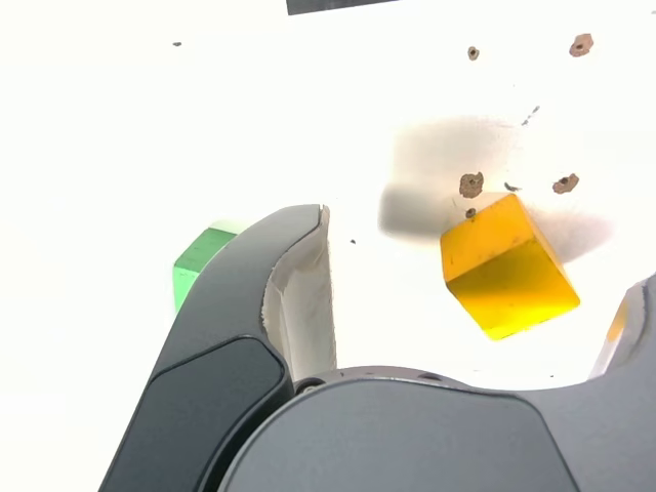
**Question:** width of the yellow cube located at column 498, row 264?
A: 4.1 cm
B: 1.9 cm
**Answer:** A

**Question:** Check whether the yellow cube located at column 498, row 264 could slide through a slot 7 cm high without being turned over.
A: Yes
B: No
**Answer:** A

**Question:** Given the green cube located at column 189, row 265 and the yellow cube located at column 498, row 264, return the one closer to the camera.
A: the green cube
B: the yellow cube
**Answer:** B

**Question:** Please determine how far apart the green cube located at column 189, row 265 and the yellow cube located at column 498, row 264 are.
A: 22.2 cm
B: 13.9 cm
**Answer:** B

